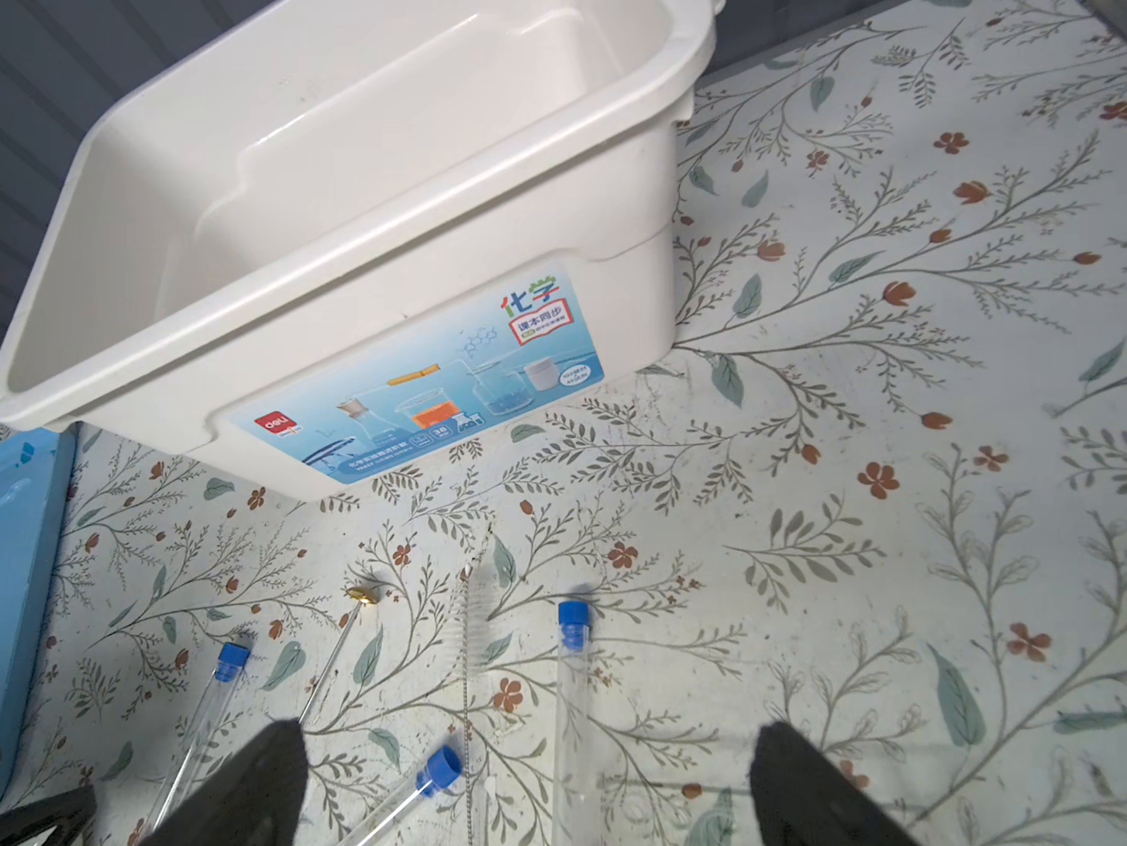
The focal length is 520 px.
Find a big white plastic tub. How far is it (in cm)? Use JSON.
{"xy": [357, 246], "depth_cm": 18.0}
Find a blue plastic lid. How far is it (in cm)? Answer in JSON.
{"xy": [440, 773], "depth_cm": 25.4}
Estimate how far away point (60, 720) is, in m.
0.368
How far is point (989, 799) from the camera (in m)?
0.194
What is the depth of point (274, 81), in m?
0.328
